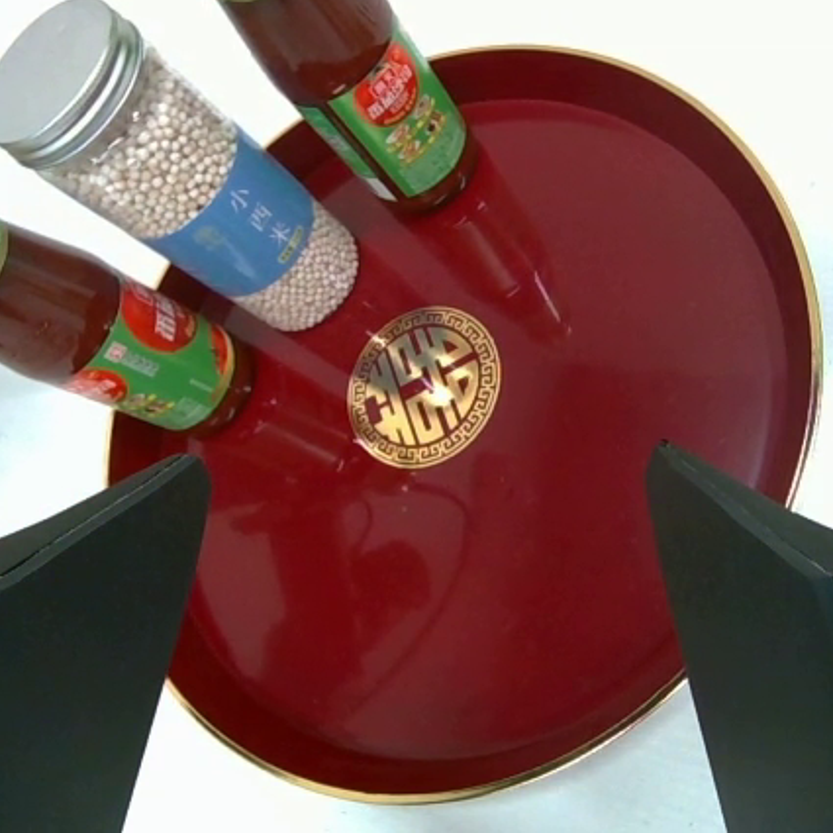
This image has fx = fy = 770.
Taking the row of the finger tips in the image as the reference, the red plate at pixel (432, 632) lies below it.
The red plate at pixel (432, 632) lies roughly 6.0 inches from the fingertips.
